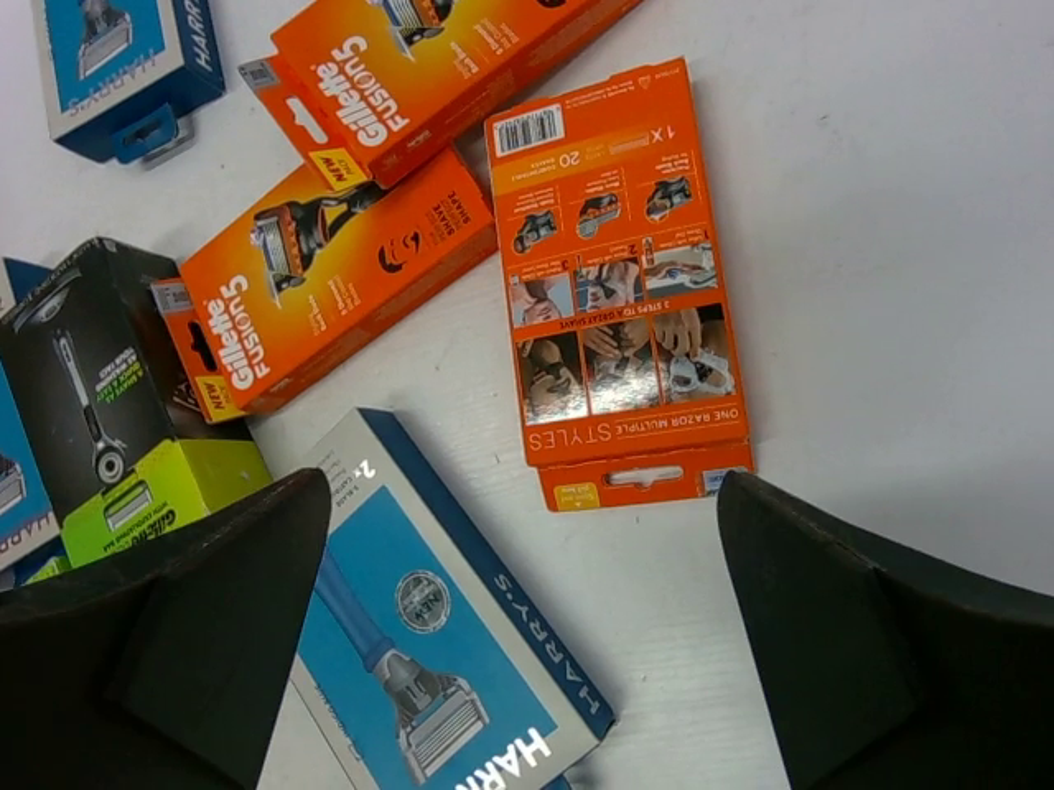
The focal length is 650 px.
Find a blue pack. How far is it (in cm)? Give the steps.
Position in the image: (429, 642)
Edge pixels: (306, 706), (501, 562)
Span in the image = sqrt((501 - 306)^2 + (706 - 562)^2) = 242 px
Real span: about 11.9 cm
Distance from the camera = focal length * real span / span in the image = 650 * 11.9 / 242 = 32.0 cm
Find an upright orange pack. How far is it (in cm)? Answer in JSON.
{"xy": [618, 280], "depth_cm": 30.1}
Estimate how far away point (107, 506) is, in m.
0.352
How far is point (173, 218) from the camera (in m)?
0.433
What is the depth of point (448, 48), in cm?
32.2
